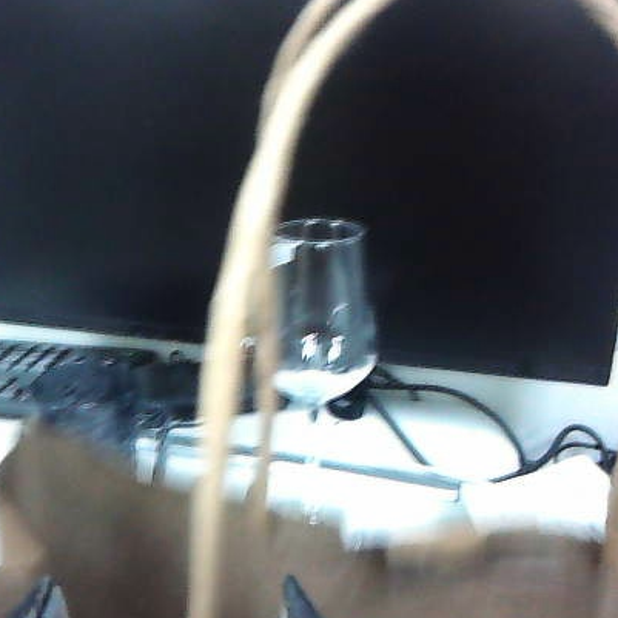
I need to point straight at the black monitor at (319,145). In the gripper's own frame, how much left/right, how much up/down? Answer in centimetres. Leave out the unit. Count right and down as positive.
[6.0, 8.1]
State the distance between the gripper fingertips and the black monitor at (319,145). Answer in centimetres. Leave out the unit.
44.6
